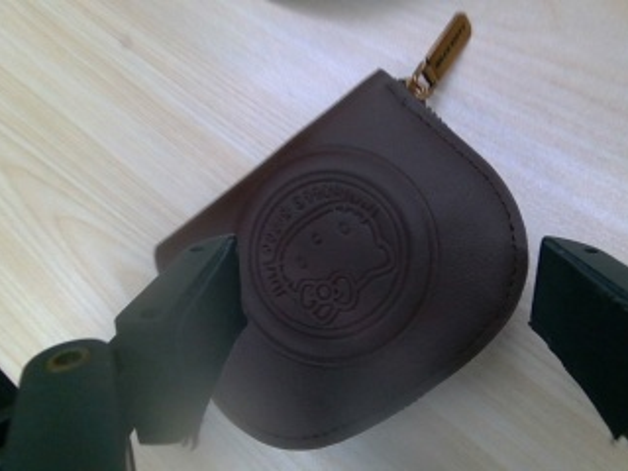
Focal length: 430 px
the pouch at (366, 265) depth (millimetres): 123
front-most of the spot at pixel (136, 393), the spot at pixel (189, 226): spot at pixel (136, 393)
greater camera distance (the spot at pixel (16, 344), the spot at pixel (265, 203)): spot at pixel (16, 344)
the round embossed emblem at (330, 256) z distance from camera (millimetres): 126
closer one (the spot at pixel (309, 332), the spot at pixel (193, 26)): spot at pixel (309, 332)
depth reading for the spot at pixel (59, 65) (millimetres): 199
